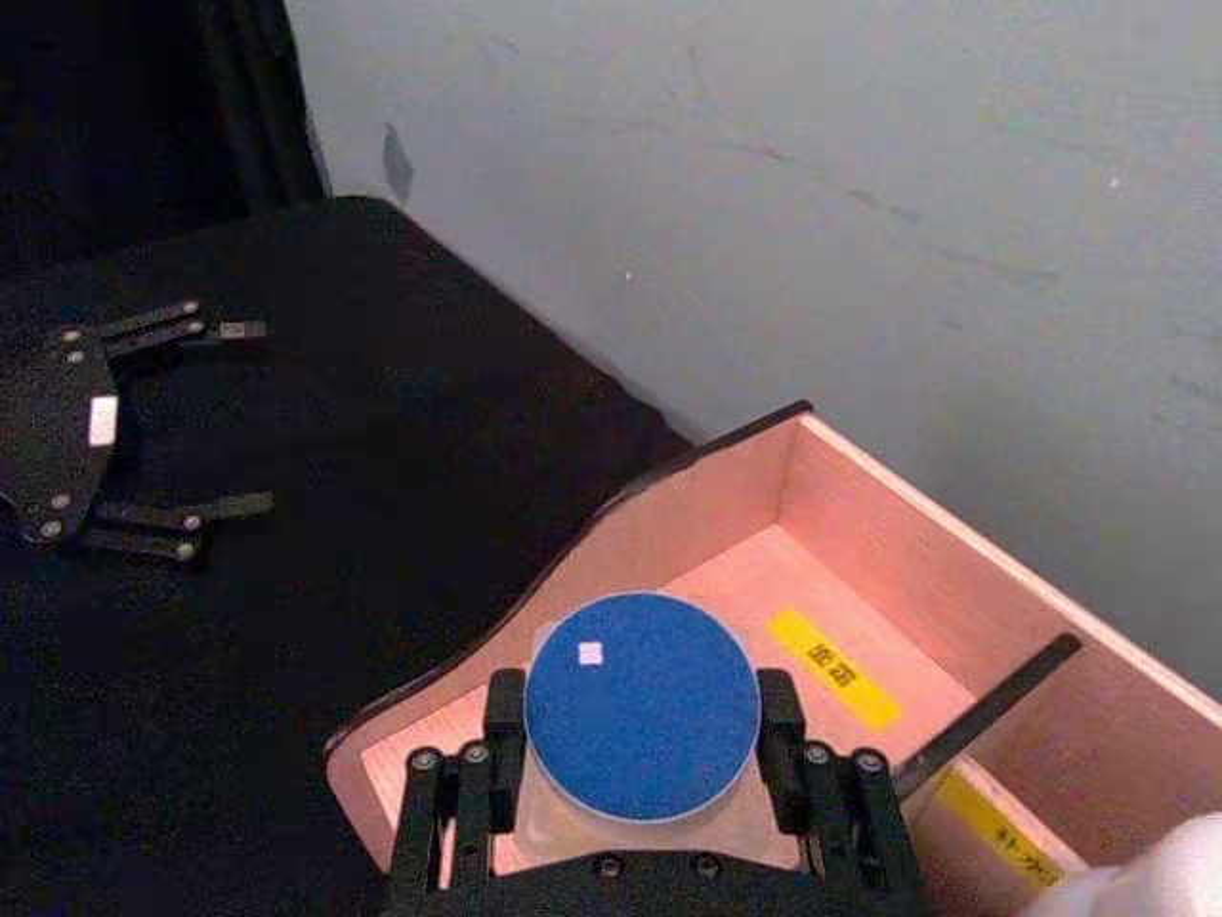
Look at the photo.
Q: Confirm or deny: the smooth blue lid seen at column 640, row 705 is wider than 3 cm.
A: Yes.
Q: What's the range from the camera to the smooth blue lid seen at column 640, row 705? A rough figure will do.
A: Approx. 15 cm.
